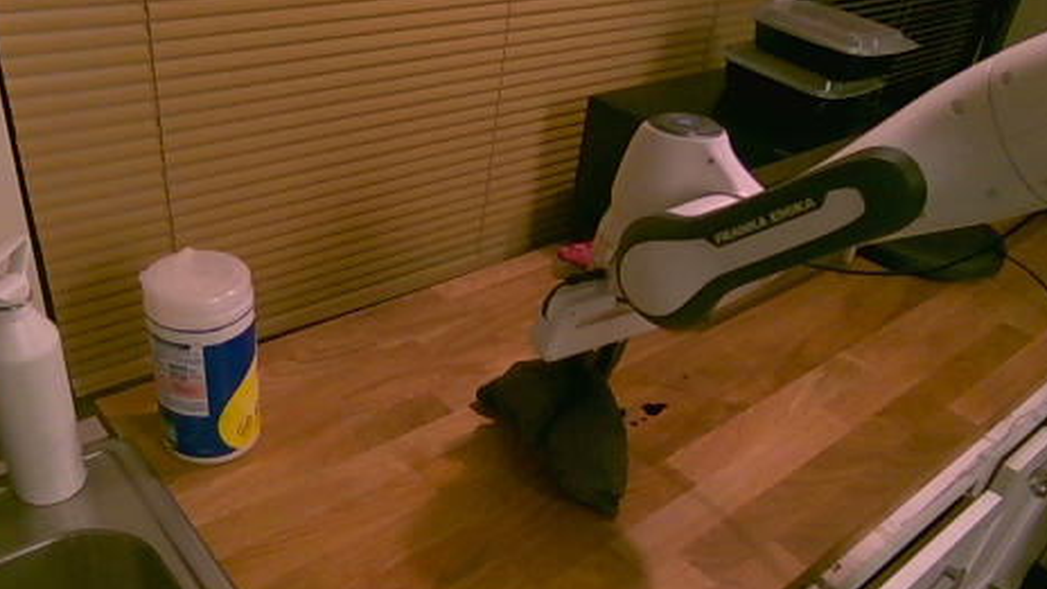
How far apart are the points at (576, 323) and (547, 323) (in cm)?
2.9
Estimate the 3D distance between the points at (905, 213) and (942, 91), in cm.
8.7
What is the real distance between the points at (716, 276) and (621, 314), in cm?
22.9
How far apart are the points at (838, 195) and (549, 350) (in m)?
0.340
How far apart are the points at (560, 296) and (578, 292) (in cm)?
2.2
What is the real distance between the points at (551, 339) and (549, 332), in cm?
0.7
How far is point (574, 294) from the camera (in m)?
0.877
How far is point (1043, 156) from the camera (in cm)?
55.9
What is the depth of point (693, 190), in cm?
80.0
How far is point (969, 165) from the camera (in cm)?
58.7
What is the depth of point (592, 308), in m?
0.884
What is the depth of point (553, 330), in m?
0.880
